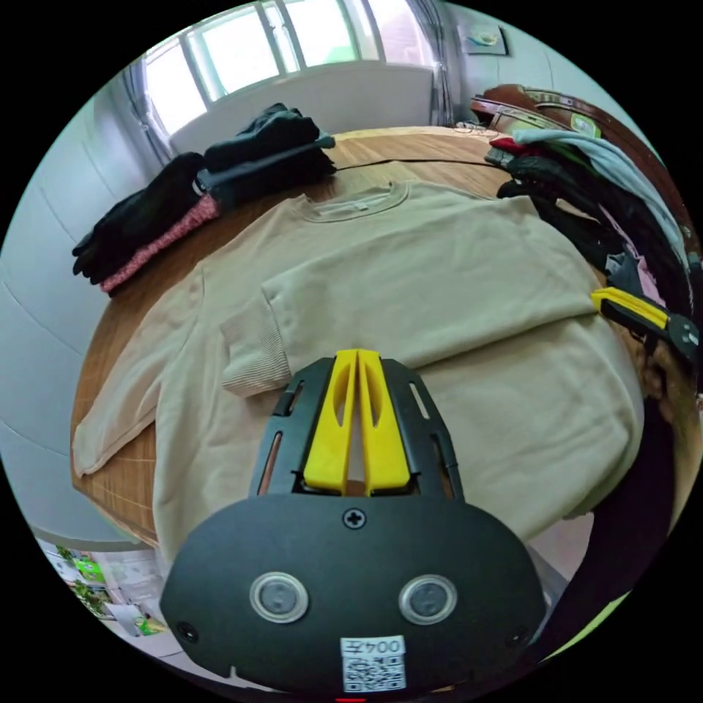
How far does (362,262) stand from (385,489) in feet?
0.868

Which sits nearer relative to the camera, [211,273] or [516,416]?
[516,416]

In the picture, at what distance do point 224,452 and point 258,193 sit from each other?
64.5cm

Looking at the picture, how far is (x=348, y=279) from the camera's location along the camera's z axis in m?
0.249

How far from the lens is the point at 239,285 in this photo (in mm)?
288

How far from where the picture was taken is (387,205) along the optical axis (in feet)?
1.072

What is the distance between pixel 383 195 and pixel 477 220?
0.203 metres

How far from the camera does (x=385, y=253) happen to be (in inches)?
10.42

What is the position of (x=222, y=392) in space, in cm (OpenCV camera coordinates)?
(-15.2, 4.0, 21.0)

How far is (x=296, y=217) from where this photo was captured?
33.8 centimetres

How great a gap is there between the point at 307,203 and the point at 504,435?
49.1 centimetres

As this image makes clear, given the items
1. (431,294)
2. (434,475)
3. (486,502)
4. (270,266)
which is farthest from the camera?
(270,266)

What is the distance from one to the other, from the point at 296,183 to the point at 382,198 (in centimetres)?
30.2

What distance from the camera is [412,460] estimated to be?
0.067 meters

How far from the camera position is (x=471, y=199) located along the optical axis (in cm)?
31.7

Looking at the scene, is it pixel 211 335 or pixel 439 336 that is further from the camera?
pixel 211 335

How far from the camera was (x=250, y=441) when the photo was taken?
0.183 m

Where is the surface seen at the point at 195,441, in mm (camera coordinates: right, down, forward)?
(-185, 98, 188)

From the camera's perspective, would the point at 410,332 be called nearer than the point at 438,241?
Yes

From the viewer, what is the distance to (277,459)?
0.066m

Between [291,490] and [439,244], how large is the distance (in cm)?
31.5

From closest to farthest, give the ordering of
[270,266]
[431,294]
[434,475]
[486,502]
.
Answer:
[434,475]
[486,502]
[431,294]
[270,266]

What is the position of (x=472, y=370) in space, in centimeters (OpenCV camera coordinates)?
(11.6, 1.2, 18.1)
